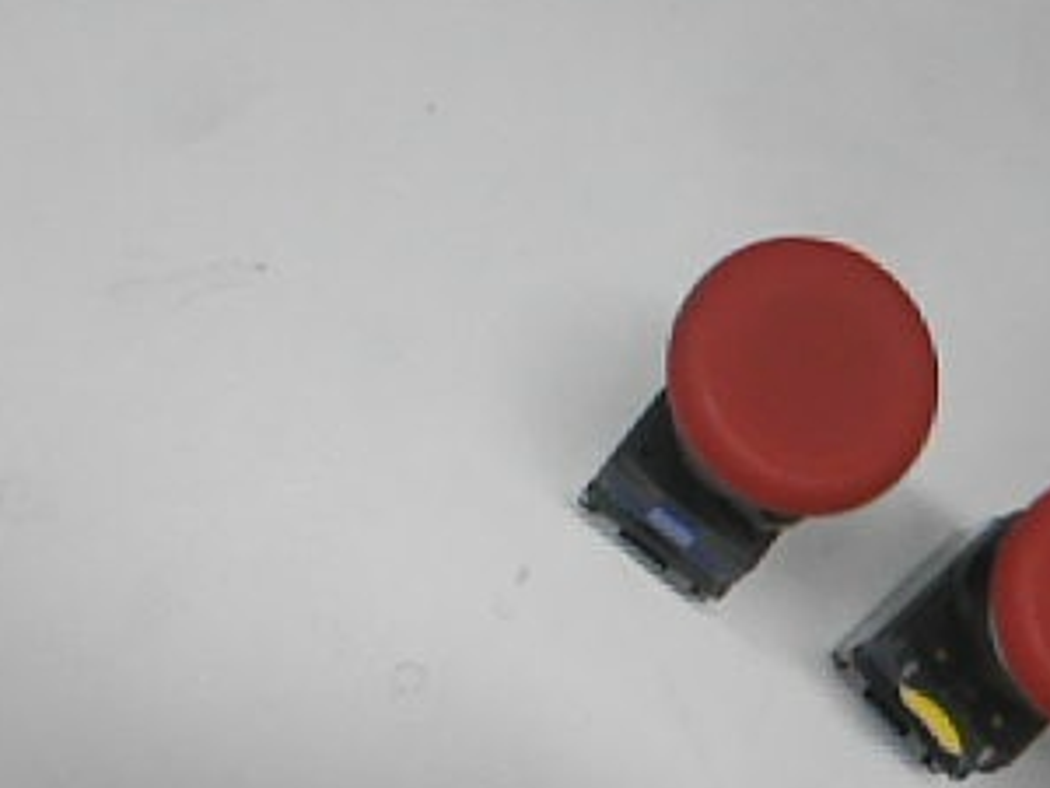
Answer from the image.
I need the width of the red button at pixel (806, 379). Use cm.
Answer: 3.8 centimeters
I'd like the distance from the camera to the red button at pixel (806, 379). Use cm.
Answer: 23.6 centimeters
